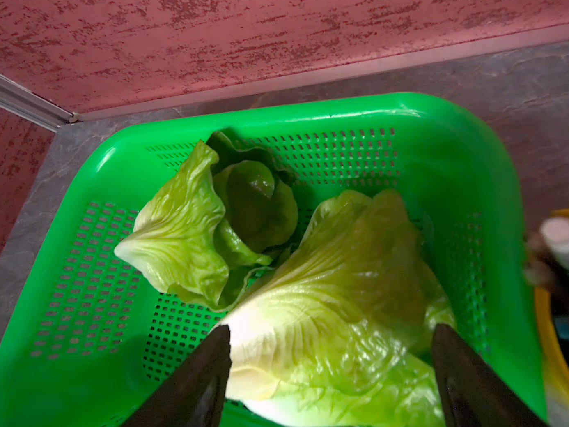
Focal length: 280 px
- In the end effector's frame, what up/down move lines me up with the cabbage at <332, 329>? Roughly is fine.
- down 0.04 meters
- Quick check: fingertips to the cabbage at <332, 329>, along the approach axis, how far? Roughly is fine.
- roughly 0.04 meters
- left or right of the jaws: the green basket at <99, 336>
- left
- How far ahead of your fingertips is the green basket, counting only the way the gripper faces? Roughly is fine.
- roughly 0.12 meters
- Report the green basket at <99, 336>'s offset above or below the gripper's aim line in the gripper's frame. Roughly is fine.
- down 0.16 meters
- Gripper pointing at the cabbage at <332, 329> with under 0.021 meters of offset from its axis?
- no
